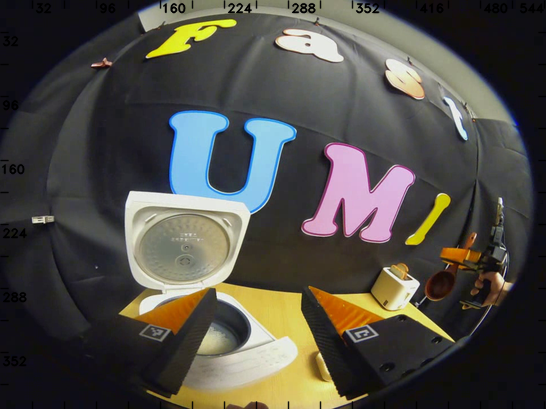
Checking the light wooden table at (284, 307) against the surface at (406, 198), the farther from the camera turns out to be the light wooden table at (284, 307).
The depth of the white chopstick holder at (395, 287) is 0.568 metres.
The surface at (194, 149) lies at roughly 0.426 metres from the camera.
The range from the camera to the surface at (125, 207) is 0.219 metres.
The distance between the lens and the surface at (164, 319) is 0.074 metres.
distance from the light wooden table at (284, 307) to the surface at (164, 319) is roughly 0.660 metres
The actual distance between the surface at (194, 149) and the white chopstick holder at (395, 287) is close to 0.934 metres.
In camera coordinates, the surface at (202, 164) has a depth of 0.443 metres.
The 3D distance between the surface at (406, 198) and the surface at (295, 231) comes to 0.417 metres.
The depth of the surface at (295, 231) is 0.547 metres.
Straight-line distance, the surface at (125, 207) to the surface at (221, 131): 0.315 metres.
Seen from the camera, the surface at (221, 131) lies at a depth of 0.422 metres.
